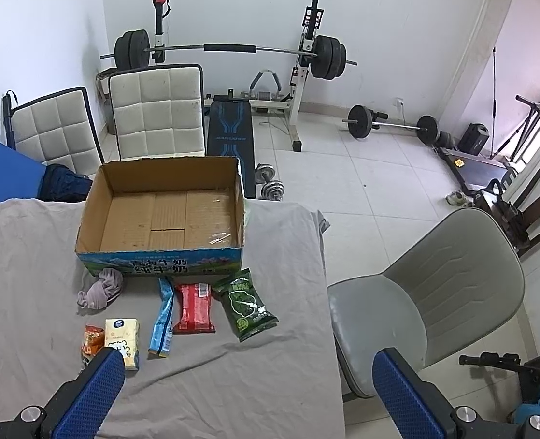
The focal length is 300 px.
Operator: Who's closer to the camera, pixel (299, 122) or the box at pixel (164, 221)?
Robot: It's the box at pixel (164, 221).
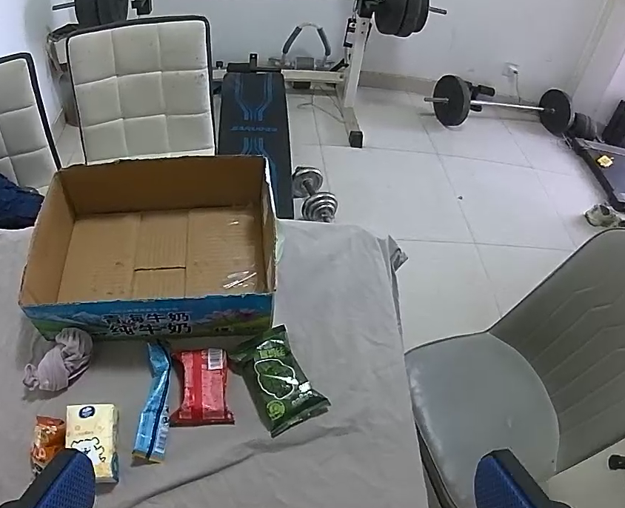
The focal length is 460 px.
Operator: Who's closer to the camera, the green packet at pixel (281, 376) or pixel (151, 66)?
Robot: It's the green packet at pixel (281, 376).
